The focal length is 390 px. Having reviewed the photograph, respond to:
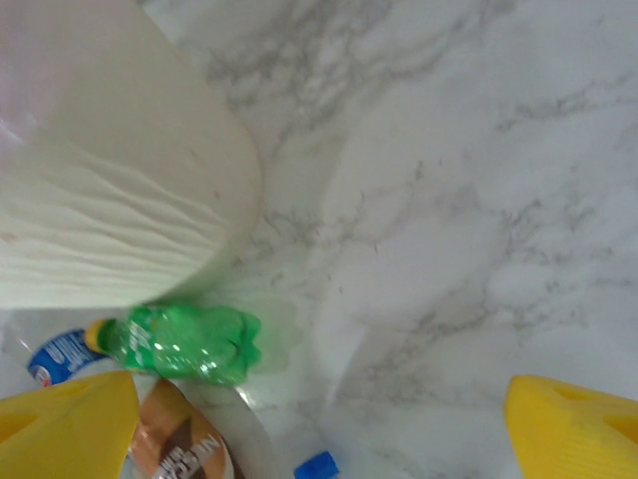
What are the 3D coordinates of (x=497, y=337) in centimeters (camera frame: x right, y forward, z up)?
(12.8, 28.0, -6.8)

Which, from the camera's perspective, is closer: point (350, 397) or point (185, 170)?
point (185, 170)

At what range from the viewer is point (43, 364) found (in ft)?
1.11

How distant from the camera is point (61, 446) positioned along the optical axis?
6.8 centimetres

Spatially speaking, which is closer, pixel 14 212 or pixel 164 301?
pixel 14 212

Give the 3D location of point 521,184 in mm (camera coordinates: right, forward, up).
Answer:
(154, 297, 45)

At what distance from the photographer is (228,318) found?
0.30 meters

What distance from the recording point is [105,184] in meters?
0.20

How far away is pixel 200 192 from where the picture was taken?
277mm

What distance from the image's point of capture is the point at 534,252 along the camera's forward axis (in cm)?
28.4

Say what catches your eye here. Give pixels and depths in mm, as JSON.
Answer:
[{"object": "bright-green bottle", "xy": [189, 343], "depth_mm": 297}]

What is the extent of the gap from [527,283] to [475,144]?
11.7 centimetres

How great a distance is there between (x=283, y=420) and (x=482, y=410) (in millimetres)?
153

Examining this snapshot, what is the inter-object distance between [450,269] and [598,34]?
0.22 m

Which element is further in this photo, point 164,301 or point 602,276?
point 164,301

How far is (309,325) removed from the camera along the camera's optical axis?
328 millimetres

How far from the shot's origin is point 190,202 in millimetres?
269

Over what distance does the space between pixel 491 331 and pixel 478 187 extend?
111 mm
